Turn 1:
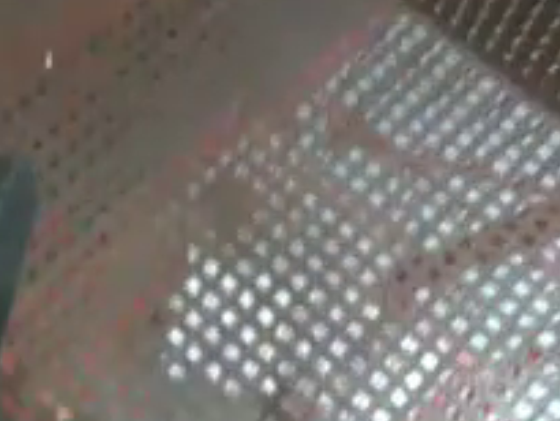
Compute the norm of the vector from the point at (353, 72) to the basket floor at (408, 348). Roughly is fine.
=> 14 cm
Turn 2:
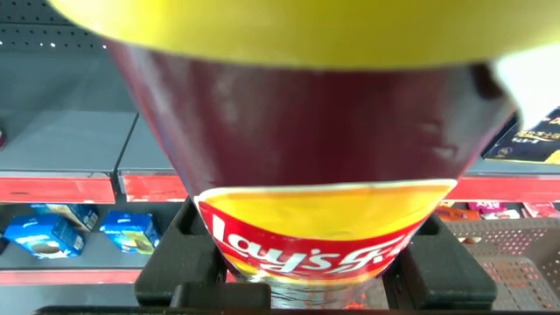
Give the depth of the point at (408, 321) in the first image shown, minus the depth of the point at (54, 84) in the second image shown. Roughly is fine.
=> -9 cm
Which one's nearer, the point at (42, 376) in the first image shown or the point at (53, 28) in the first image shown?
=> the point at (42, 376) in the first image shown
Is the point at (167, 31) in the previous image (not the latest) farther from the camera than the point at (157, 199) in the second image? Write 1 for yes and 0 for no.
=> 1
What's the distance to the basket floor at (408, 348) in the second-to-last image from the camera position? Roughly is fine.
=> 40 cm
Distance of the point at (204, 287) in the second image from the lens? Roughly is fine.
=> 7 cm
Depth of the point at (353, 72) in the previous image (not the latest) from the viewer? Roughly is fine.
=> 45 cm
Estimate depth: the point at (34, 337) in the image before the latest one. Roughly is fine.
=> 39 cm
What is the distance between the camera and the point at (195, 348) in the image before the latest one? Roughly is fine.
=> 39 cm
